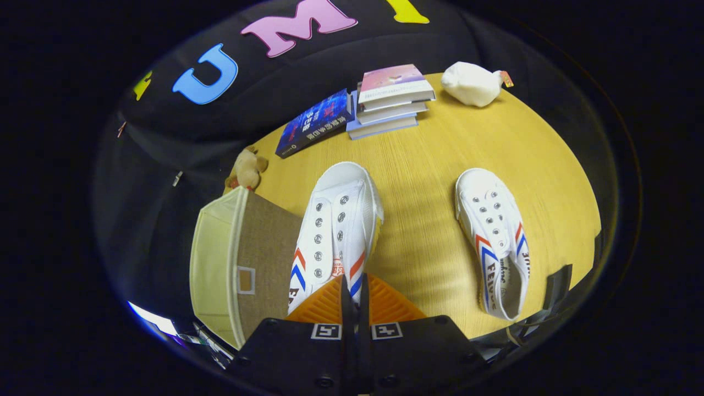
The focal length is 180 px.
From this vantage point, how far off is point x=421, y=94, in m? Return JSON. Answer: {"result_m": 0.278}
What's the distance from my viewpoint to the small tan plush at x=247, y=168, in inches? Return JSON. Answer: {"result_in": 20.0}
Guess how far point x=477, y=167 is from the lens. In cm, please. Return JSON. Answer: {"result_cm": 25.7}
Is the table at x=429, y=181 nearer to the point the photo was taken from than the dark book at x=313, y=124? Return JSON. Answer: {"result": true}
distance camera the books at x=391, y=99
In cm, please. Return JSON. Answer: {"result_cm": 30.4}
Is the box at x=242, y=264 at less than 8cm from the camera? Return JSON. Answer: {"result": false}
